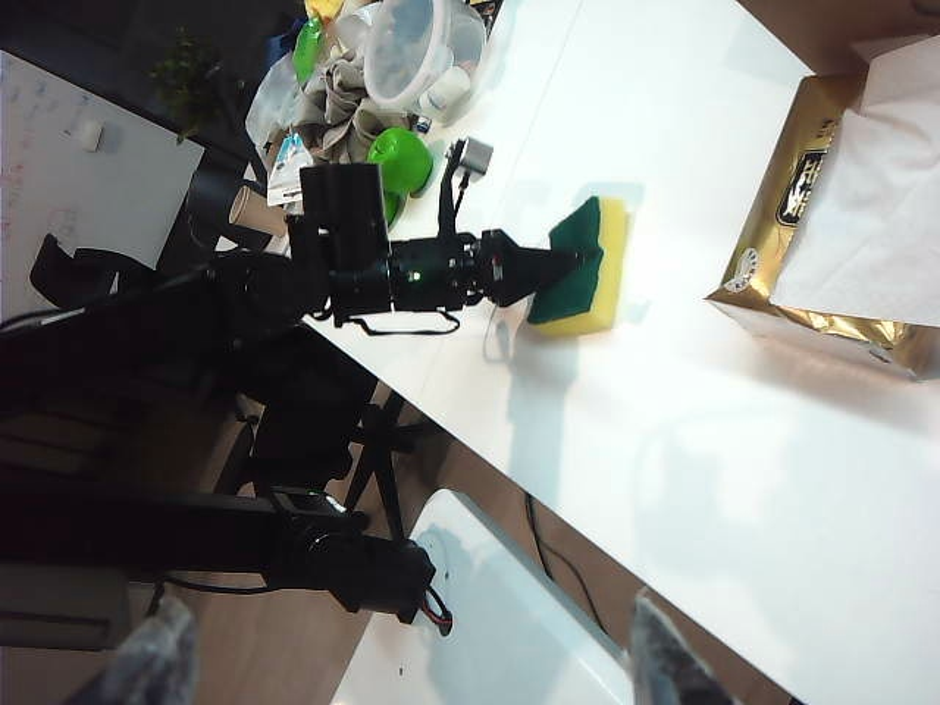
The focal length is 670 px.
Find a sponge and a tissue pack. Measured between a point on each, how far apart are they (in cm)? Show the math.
Sponge: at (579, 304), depth ≈ 50.7 cm
Tissue pack: at (892, 345), depth ≈ 29.7 cm
Offset across the image ≈ 11.1 cm
Depth offset = 50.7 - 29.7 = 21.0 cm
Total distance = √(offset across the image² + depth offset²) = √(11.1² + 21.0²) = 23.8 cm
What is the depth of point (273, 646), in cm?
267.2
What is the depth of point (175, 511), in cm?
47.1
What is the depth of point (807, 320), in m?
0.321
